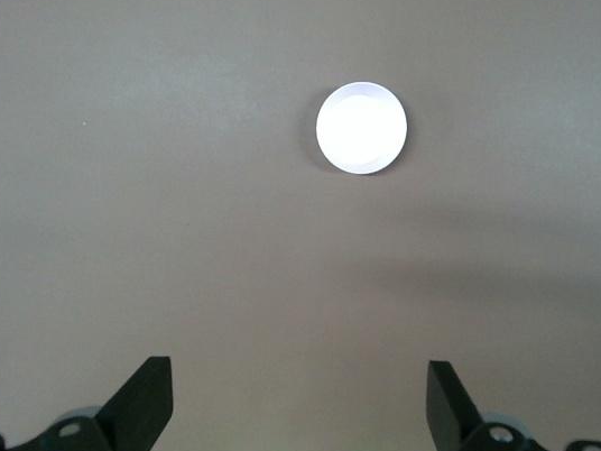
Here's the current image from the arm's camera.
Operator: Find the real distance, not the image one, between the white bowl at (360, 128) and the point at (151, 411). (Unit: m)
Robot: 0.525 m
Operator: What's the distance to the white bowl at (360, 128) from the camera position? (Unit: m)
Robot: 0.609 m
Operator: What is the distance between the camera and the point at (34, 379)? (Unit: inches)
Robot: 29.1 in
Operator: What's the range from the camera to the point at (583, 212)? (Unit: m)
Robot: 0.602 m
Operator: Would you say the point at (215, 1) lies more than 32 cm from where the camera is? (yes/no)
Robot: Yes
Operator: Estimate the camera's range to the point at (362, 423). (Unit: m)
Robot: 0.695 m
